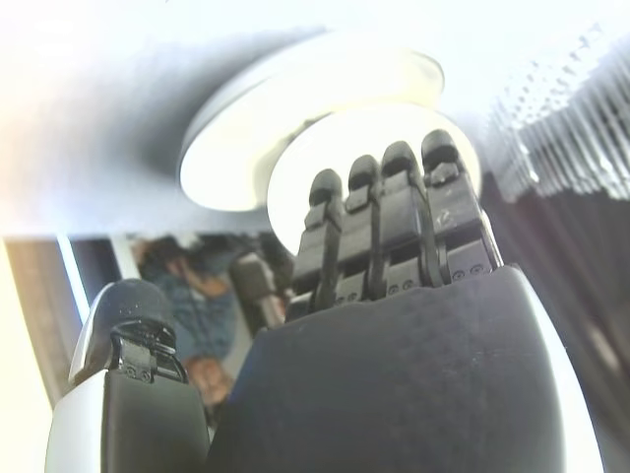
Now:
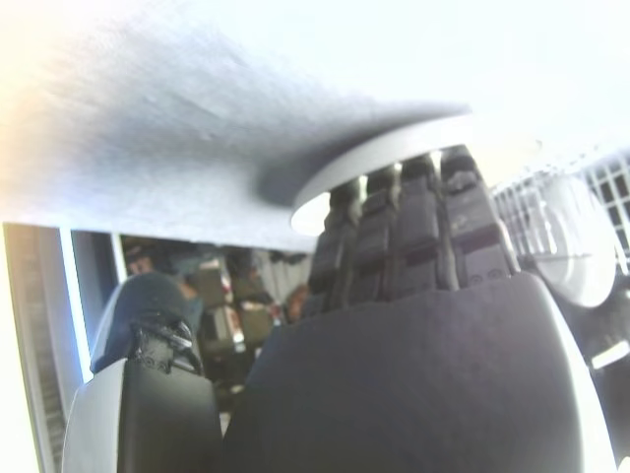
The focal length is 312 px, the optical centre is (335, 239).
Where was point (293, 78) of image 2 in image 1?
[53, 26]
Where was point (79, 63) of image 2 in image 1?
out of view
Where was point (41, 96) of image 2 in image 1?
out of view
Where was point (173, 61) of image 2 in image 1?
out of view
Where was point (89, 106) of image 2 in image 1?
out of view
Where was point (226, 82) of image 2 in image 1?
out of view
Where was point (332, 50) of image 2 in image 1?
out of view
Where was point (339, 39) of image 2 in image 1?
out of view
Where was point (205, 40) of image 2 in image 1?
out of view
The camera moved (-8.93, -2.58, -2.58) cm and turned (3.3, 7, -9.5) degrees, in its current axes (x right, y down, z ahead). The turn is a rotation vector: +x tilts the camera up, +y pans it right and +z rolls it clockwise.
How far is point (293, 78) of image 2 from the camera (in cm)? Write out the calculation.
In image 1: (53, 26)
Lens distortion: too large to triangulate
Estimated depth ≈ 12.9 cm
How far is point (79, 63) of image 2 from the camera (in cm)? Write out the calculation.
In image 1: out of view, so can't triangulate
Estimated depth ≈ 9.3 cm
